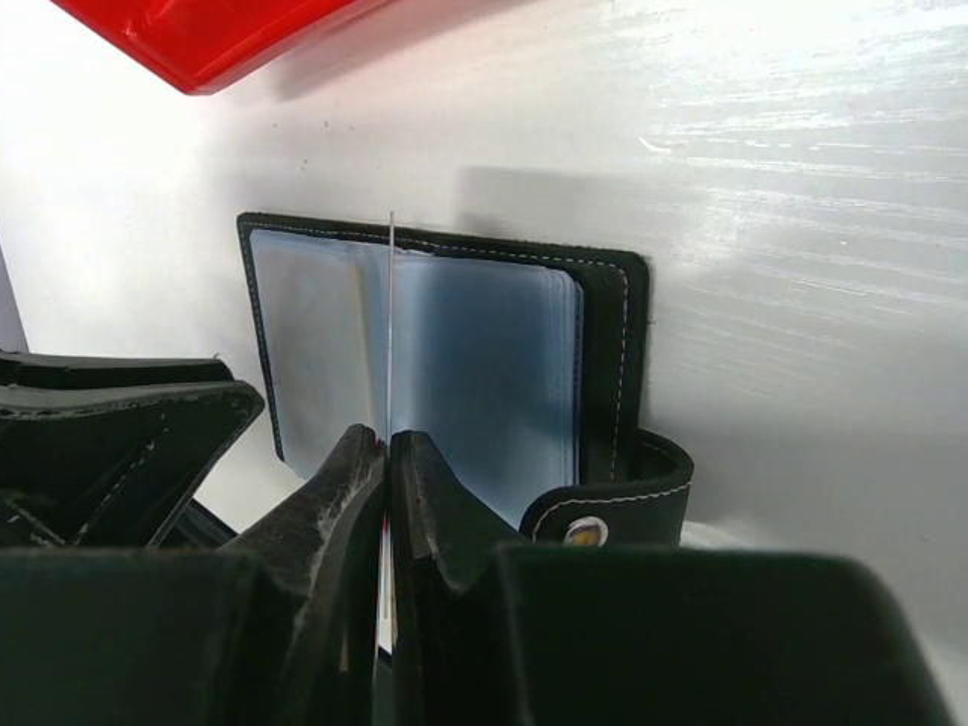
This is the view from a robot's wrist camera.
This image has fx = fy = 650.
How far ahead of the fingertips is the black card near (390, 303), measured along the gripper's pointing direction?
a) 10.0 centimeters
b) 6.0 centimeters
b
